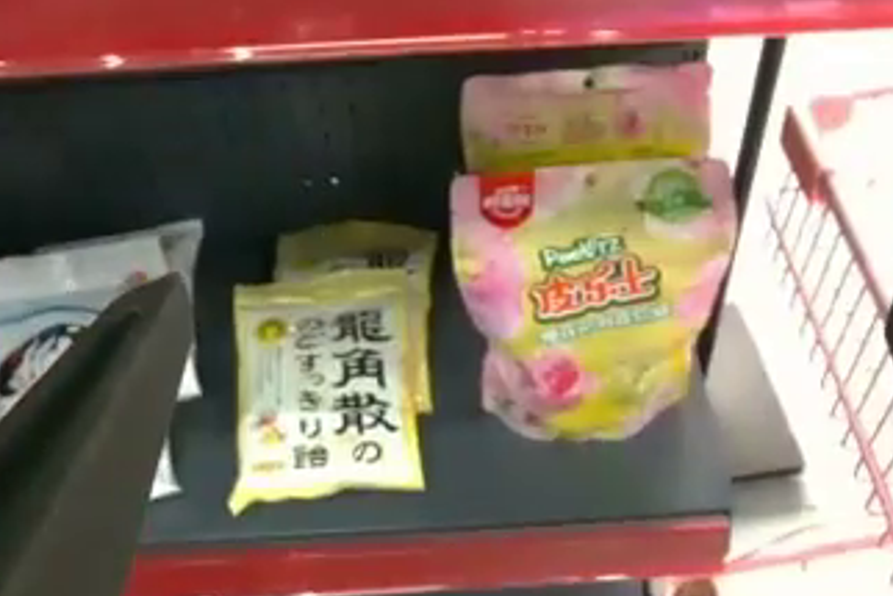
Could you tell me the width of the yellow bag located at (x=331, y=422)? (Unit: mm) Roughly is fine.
That'd be about 118 millimetres.

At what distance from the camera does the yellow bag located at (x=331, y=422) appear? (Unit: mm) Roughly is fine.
630 millimetres from the camera.

